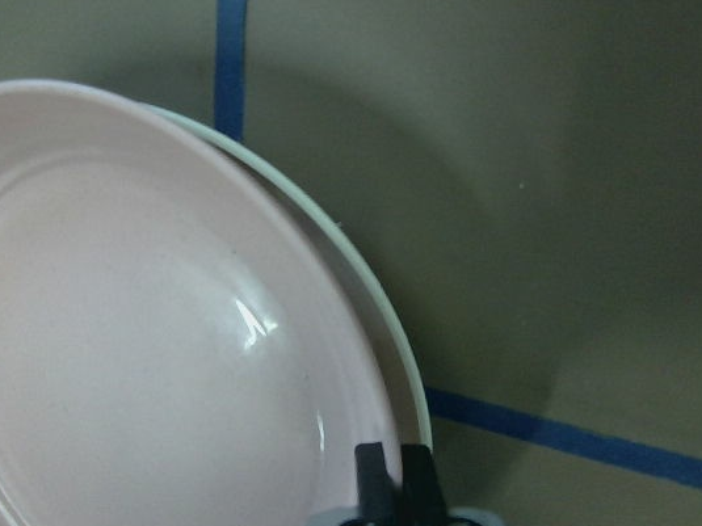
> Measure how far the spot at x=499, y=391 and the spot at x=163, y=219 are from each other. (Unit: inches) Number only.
4.5
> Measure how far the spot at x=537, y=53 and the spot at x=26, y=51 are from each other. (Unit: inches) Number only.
6.6
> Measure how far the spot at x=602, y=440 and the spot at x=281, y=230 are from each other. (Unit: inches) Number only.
4.7
